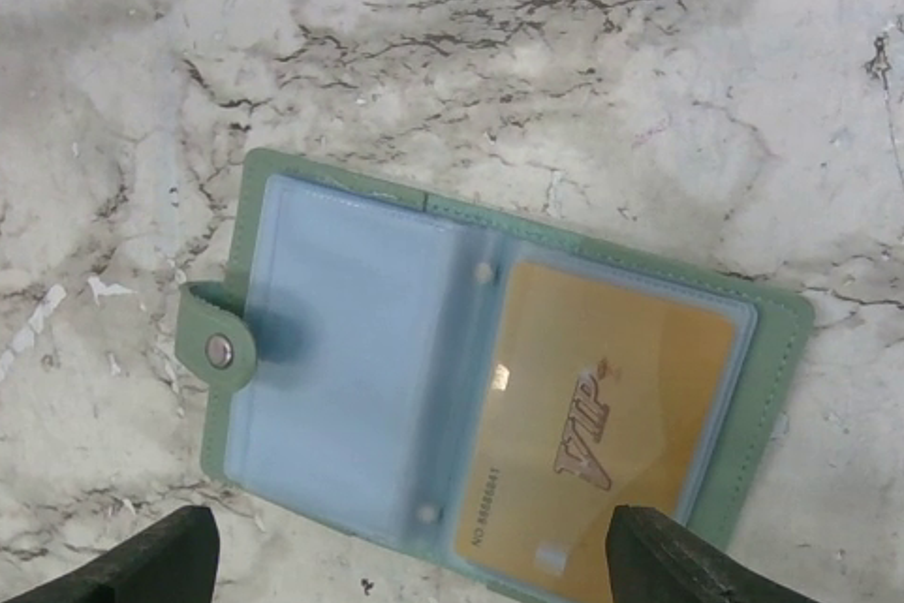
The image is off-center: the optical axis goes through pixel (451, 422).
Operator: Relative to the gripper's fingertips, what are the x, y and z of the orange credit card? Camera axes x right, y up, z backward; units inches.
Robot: (1.8, 1.2, -2.1)
